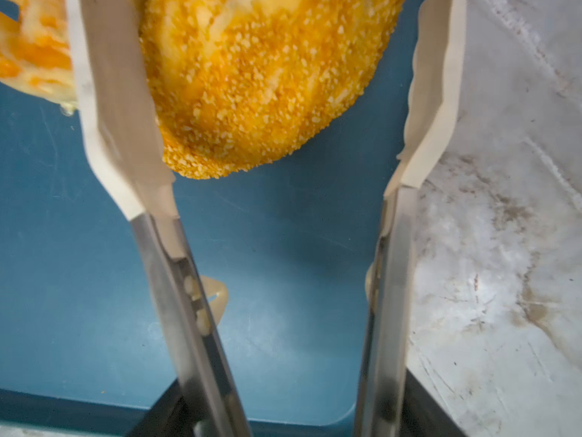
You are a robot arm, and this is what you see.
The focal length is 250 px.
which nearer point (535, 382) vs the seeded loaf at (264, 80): The seeded loaf at (264, 80)
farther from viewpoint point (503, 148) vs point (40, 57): Point (503, 148)
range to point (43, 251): 0.150 m
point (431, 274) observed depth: 0.153 m
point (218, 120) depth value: 0.091 m
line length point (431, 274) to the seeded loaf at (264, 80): 0.139 m
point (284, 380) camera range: 0.155 m
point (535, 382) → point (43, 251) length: 0.309 m
